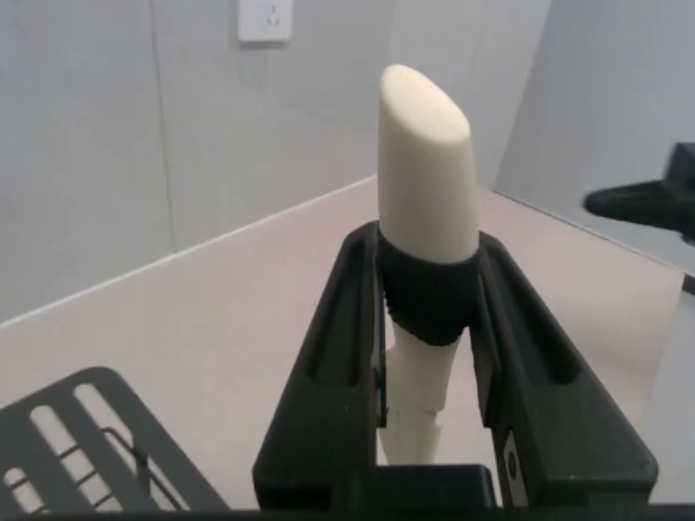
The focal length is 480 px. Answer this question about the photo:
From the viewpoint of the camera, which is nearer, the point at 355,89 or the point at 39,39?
the point at 39,39

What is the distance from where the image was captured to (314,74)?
0.69m

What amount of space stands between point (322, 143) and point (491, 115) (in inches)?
28.71

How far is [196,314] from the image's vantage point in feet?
1.83

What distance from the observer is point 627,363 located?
0.60m

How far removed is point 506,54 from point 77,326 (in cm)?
112.8

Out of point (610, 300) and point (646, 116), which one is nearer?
point (610, 300)

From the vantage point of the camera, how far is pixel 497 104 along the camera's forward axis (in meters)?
1.30

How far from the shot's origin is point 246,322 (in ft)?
1.84

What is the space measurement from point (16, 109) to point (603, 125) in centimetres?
175.3

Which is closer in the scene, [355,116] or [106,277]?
[106,277]

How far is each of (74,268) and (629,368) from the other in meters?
0.70

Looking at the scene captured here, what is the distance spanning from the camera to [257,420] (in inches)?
17.55

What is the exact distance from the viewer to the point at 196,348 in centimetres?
51.4

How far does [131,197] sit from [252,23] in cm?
24.8

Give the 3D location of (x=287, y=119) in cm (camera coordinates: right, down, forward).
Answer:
(-8.6, -20.3, 69.2)

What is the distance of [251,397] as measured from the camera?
46.8cm

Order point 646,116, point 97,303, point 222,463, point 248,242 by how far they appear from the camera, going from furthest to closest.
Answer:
1. point 646,116
2. point 248,242
3. point 97,303
4. point 222,463

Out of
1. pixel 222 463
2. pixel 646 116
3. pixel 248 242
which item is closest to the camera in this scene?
pixel 222 463

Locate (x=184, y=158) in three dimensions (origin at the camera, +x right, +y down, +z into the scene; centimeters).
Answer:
(-19.6, -12.3, 58.7)

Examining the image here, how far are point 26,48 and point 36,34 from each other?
0.049 feet

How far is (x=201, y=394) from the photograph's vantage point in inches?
18.23

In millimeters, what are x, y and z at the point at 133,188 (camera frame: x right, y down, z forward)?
(-242, -81, 557)
